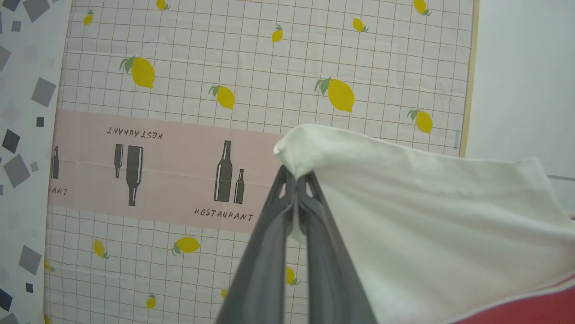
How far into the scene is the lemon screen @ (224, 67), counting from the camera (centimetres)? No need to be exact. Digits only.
45
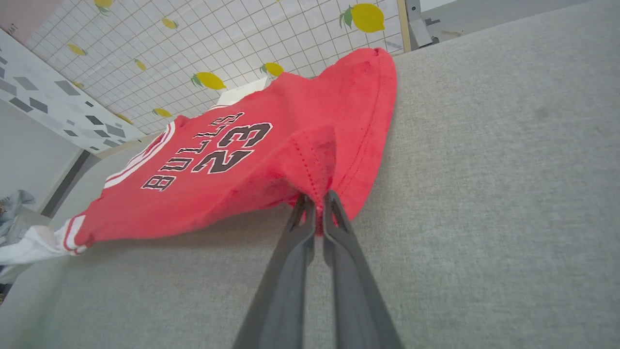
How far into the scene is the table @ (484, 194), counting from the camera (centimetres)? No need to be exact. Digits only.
15
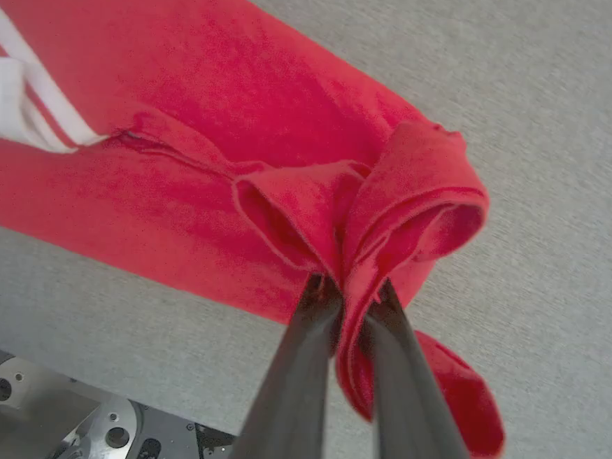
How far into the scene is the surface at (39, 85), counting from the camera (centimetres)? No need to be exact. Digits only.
15
